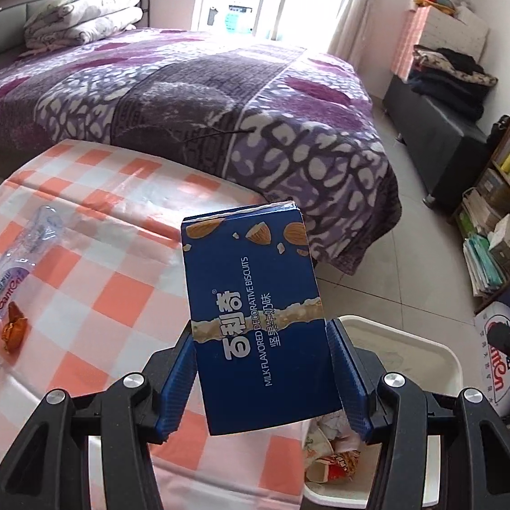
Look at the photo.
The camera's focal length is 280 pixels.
true width of the blue biscuit box (cm)	5.5
the orange checked tablecloth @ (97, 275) vs the purple blanket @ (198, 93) nearer camera	orange checked tablecloth
depth to the white trash bin (cm)	32.1
